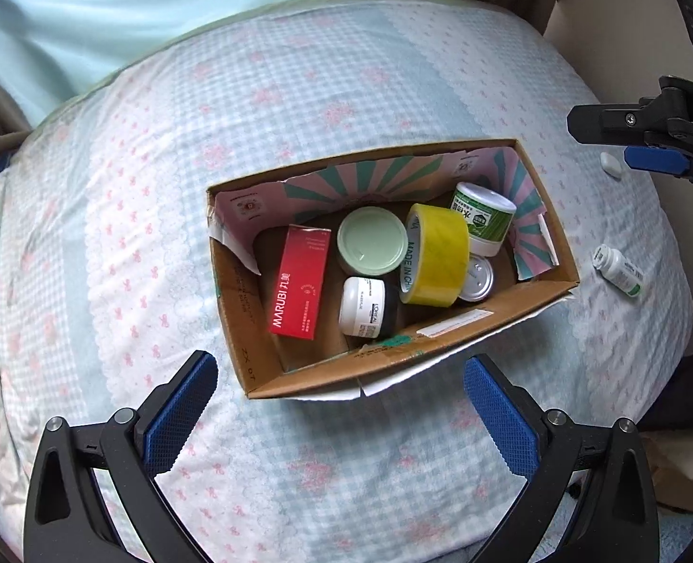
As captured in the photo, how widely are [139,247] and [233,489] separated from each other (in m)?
0.312

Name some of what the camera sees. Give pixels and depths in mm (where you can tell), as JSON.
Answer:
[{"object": "red MARUBI carton", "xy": [300, 282], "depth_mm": 261}, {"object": "pale green lid", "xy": [373, 240], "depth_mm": 276}, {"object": "cardboard box", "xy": [294, 382], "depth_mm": 199}, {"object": "white pill bottle", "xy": [618, 269]}, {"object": "small metal tin", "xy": [478, 278], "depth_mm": 275}, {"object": "small white case", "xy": [611, 164]}]

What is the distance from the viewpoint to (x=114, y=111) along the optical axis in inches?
13.32

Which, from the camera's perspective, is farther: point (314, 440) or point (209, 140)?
point (209, 140)

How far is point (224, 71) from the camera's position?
1.174ft

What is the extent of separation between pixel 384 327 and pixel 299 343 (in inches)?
3.47

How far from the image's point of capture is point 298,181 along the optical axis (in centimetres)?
23.4

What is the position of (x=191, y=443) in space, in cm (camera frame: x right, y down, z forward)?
(-17.3, 18.5, 26.0)

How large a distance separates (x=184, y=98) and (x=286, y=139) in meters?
0.213

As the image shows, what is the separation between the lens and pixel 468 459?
0.266m

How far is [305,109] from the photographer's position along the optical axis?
345 mm

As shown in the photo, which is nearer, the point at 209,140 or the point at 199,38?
the point at 209,140

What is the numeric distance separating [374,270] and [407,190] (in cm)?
9.8

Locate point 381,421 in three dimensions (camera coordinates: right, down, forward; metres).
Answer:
(0.036, 0.145, 0.277)

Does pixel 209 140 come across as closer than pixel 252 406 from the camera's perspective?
No

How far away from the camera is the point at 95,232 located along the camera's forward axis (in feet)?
0.983

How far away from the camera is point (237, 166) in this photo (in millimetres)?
325

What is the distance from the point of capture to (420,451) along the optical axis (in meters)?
0.270
